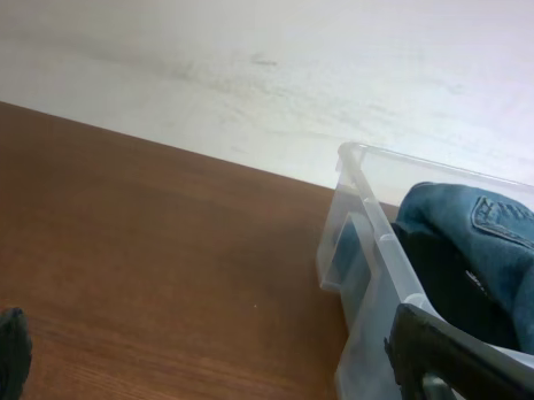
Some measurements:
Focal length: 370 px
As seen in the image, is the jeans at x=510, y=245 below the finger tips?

no

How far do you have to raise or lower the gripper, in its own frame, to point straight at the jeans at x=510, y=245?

down 6.1 cm

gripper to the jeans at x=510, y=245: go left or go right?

right

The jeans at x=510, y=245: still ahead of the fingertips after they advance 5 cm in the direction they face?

yes

